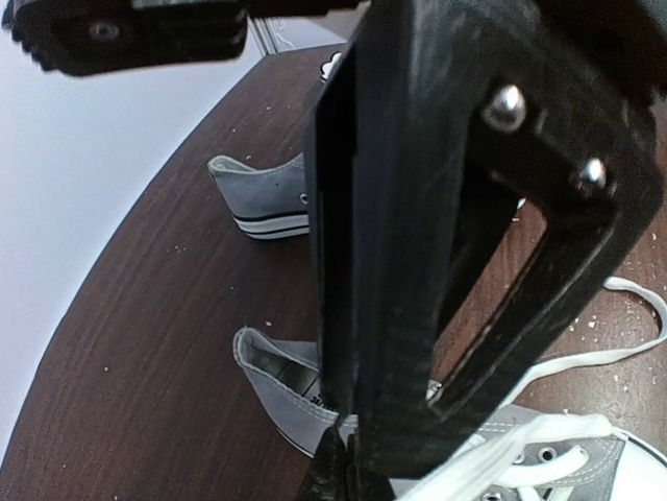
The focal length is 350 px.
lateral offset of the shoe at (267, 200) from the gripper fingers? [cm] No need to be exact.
6 to the left
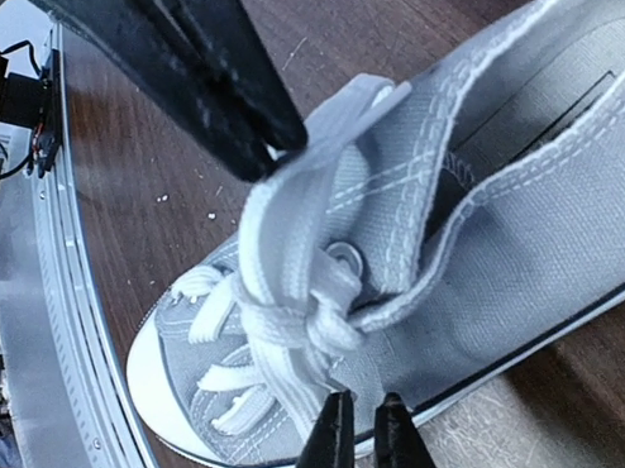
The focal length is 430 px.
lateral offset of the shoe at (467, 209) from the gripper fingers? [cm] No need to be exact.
2 to the right
